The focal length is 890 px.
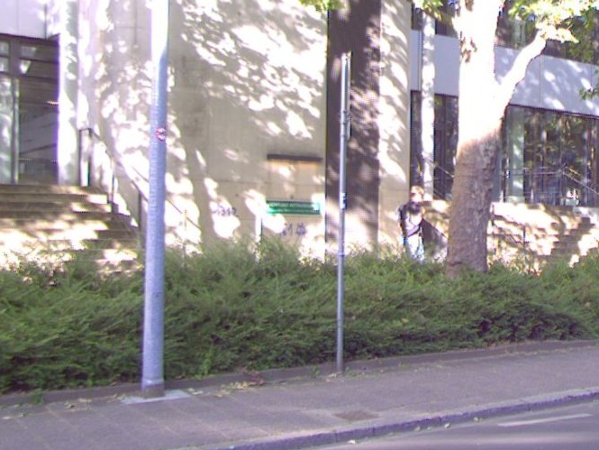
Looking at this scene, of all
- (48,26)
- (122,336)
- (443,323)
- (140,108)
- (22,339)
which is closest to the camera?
(22,339)

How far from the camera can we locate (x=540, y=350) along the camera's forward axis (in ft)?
35.1

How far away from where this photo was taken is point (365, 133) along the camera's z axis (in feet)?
63.2

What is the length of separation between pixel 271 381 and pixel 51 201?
28.2 feet

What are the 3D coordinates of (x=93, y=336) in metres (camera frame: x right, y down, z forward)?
(-1.83, 0.98, 8.60)

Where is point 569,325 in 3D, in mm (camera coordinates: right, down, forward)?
(3526, 1268, 11326)

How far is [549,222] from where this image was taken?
21.7 meters

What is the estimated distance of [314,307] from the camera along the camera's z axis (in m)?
9.77

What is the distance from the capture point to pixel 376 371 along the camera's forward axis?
9.46 meters

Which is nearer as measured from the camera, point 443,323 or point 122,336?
point 122,336

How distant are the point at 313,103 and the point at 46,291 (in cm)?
1025

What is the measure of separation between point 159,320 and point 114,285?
99 centimetres

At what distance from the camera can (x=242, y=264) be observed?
10406mm

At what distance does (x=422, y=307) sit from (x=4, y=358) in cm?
458

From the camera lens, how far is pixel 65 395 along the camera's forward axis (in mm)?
8171

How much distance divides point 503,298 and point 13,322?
5.54 metres

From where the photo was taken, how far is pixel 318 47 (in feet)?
61.3

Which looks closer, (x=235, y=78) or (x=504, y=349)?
(x=504, y=349)

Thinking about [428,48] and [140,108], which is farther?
[428,48]

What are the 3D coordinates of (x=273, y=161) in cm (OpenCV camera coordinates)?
(-46, -121, 1818)

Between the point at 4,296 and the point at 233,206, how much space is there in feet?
29.0

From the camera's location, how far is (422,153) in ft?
69.2

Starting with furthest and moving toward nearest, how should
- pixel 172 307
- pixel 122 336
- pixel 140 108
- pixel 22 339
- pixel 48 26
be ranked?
pixel 48 26 → pixel 140 108 → pixel 172 307 → pixel 122 336 → pixel 22 339
